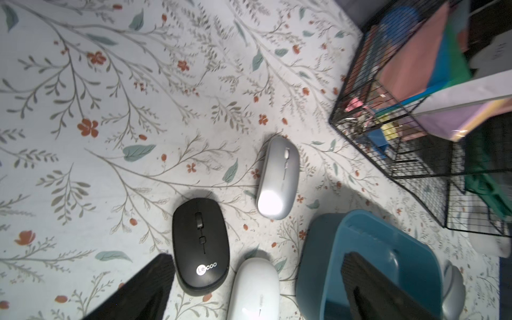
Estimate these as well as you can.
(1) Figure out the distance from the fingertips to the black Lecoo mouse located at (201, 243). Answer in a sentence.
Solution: The black Lecoo mouse located at (201, 243) is located 0.115 m from the end effector's fingertips.
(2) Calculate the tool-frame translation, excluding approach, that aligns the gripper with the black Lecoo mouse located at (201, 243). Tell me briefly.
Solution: Shift 0.057 m to the left and 0.072 m down.
